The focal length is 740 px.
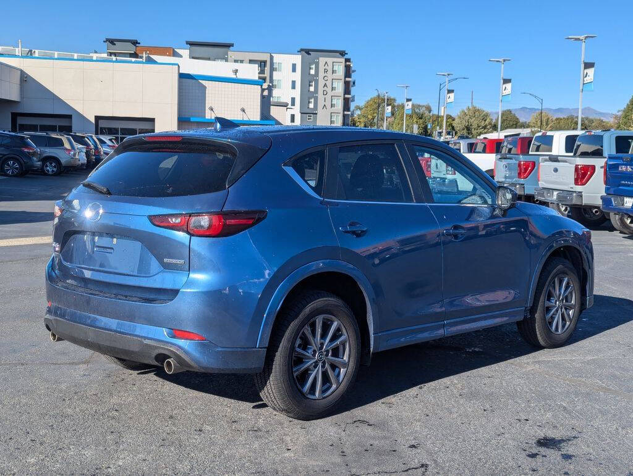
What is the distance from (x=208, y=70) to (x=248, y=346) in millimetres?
67481

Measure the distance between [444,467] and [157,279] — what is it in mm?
1897

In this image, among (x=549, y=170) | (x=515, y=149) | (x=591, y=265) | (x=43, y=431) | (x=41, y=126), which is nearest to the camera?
(x=43, y=431)

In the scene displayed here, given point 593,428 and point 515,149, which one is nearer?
point 593,428

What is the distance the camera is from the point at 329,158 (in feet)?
16.0

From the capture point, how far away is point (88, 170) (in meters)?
42.8

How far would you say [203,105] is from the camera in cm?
6016

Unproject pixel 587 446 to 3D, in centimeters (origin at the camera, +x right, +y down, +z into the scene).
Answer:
(159, 122, 435)

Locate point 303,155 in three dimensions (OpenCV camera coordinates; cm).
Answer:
(-8, -53, 475)

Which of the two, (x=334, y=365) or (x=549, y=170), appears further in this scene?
(x=549, y=170)

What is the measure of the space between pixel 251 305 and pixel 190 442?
2.83ft

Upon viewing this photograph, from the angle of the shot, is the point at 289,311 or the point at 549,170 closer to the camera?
the point at 289,311

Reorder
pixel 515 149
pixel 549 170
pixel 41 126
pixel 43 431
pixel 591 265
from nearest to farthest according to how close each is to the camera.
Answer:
pixel 43 431 → pixel 591 265 → pixel 549 170 → pixel 515 149 → pixel 41 126

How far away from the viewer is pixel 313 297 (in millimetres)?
4543

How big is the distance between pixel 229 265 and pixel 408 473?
1484 mm

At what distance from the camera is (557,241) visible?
6.31 m

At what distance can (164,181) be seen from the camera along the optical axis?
448 centimetres

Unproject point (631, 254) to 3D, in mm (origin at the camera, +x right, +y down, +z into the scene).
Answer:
(5501, 291, 12922)

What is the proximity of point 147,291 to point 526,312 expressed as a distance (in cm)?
336

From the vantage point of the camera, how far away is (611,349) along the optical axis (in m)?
6.62

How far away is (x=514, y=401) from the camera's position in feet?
16.8

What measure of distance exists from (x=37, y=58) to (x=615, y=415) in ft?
181

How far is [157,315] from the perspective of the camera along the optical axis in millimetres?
4199
